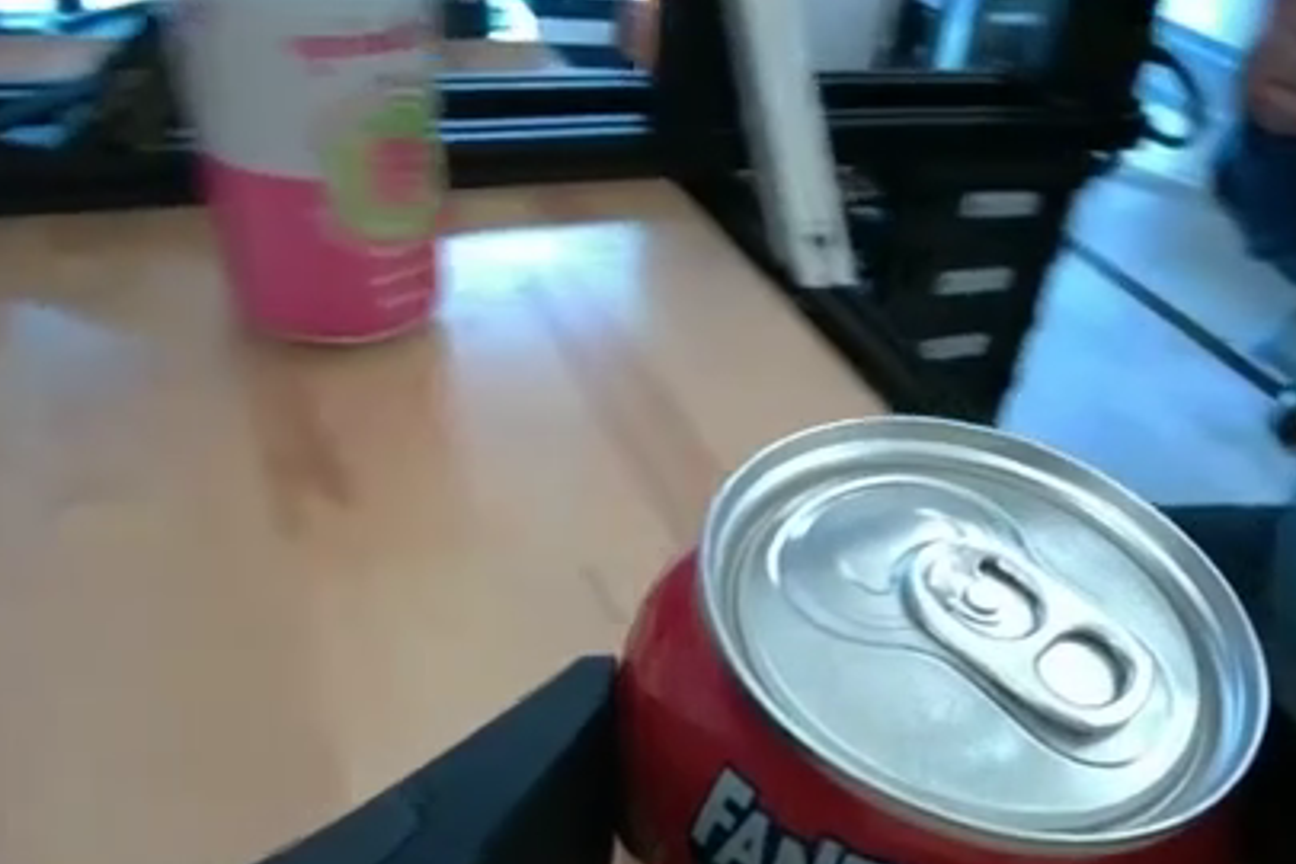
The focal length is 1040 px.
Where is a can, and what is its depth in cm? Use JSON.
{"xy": [302, 8], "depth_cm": 25.3}
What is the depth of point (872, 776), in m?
0.075
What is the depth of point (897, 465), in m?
0.102
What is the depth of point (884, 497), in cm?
9.8
